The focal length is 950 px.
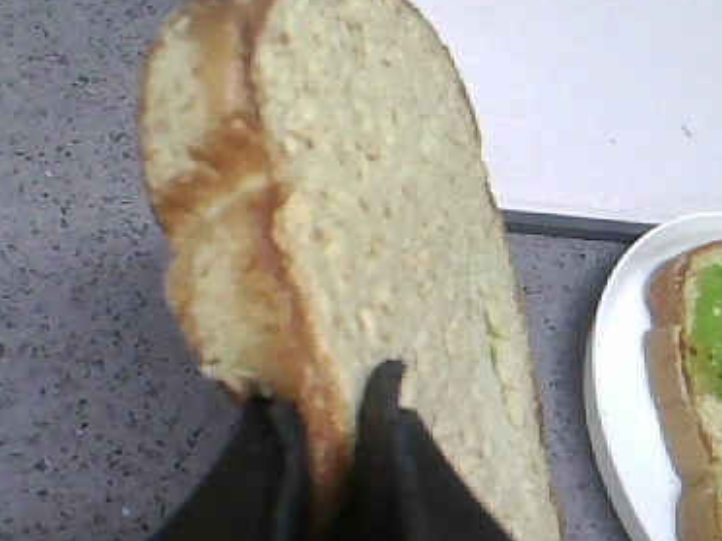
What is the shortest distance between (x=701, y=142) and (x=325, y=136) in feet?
1.104

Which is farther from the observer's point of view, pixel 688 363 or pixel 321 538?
pixel 688 363

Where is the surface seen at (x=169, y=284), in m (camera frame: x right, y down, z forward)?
(-0.025, 0.002, 0.122)

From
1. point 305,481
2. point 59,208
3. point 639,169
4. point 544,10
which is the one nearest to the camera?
point 305,481

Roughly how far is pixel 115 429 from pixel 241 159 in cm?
17.6

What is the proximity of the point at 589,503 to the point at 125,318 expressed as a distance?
163 millimetres

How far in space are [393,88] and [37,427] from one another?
0.164m

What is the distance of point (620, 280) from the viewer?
0.353m

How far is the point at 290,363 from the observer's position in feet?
0.376

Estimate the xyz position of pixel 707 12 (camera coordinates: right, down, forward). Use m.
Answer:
(0.172, -0.129, 0.479)

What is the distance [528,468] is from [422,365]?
1.79 inches

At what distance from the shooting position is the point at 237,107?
0.387 feet

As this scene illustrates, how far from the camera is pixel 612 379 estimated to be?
0.342 meters

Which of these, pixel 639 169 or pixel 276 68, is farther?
pixel 639 169

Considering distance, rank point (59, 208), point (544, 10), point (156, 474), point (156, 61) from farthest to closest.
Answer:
1. point (544, 10)
2. point (59, 208)
3. point (156, 474)
4. point (156, 61)

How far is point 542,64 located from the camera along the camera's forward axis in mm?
415

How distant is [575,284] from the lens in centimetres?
36.6

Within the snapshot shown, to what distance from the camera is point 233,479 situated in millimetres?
97

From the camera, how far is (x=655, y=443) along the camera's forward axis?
0.335 metres

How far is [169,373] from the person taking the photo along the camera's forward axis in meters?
0.289

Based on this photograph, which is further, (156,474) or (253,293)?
(156,474)

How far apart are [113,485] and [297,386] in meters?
0.171

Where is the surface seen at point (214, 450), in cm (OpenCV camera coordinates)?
(-4.4, 5.4, 28.3)
